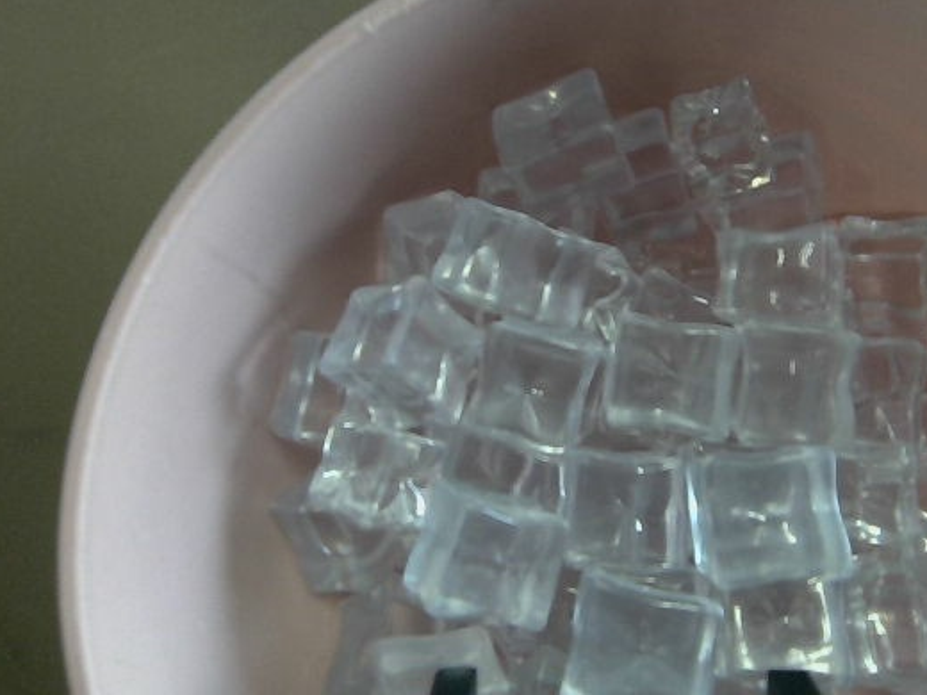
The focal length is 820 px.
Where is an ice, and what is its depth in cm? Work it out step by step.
Location: (642, 640)
Edges: (574, 630), (712, 655)
Apparent size = sqrt((712 - 574)**2 + (655 - 630)**2) = 140 px
Physical size ~ 2.6 cm
Depth = focal length * physical size / apparent size = 820 * 2.6 / 140 = 15.2 cm
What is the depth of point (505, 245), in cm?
16.8
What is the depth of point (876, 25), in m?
0.150
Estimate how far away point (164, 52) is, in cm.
22.5
